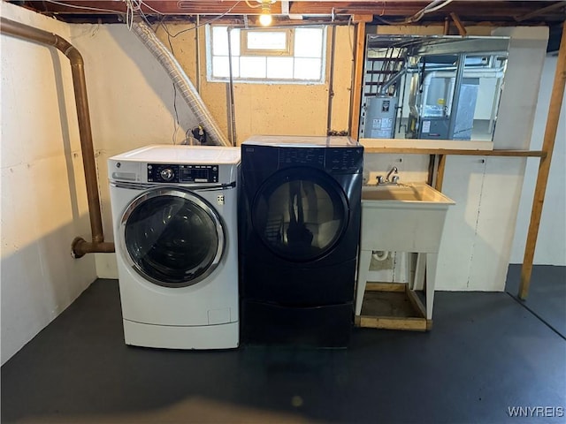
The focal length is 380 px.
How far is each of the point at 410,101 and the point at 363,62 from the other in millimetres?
407

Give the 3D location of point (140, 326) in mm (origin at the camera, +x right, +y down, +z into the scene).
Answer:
(-803, 644, 2111)

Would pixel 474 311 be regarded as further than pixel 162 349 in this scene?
Yes

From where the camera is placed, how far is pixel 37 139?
2.18 metres

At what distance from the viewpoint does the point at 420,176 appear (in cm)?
277

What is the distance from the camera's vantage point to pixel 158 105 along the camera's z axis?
8.74 ft

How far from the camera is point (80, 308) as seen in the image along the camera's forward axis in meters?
2.53

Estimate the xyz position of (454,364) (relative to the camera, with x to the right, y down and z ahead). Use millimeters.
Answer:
(950, 847, 2086)

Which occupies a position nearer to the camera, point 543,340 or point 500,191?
point 543,340

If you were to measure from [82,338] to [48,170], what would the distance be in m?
1.03

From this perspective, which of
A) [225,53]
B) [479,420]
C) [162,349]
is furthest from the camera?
[225,53]

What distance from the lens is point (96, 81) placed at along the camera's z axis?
2.63 meters

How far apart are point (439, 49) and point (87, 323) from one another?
9.31ft

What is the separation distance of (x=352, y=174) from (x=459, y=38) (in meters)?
1.28

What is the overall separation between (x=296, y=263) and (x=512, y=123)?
6.10 ft

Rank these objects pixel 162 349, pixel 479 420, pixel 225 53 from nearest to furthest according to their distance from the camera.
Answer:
pixel 479 420 → pixel 162 349 → pixel 225 53

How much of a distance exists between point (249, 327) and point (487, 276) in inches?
75.3

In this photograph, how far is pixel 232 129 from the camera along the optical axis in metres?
2.69

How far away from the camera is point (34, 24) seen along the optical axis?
2186 mm

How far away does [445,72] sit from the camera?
245 cm

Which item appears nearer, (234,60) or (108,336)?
(108,336)

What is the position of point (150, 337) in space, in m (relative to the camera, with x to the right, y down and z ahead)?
(-0.75, 0.71, 2.12)

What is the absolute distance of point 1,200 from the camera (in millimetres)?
1927
